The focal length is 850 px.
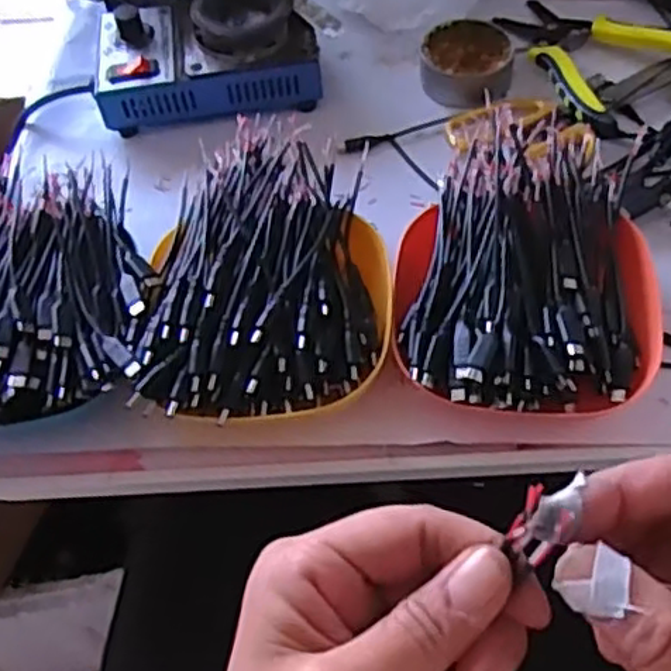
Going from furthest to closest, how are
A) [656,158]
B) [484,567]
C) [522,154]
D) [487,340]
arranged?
[656,158], [522,154], [487,340], [484,567]

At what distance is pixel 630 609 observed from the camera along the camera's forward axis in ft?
0.710

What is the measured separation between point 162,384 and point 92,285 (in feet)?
0.265

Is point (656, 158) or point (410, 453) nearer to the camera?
point (410, 453)

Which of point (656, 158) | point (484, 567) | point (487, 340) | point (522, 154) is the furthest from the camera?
point (656, 158)

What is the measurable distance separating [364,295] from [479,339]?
0.257ft

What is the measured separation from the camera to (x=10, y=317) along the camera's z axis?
0.438 metres

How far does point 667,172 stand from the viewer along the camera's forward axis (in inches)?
20.00

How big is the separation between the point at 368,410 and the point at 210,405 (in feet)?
0.266

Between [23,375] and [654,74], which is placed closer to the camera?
[23,375]

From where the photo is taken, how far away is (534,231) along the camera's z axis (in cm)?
45.0

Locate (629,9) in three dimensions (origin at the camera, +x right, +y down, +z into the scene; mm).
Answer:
(213, -236, 607)

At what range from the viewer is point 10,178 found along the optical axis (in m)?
0.511

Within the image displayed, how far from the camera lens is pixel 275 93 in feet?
1.873

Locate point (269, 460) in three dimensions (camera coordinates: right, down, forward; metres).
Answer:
(-0.034, 0.064, 0.445)

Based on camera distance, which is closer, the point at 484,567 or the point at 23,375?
the point at 484,567

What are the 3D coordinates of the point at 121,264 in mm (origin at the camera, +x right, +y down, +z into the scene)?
(-117, -39, 468)

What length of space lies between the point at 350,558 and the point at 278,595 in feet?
0.074

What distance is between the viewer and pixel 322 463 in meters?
0.440

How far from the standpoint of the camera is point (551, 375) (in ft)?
1.349

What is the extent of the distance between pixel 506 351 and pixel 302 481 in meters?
0.124

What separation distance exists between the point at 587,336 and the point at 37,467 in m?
0.290

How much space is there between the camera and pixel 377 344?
1.469 ft
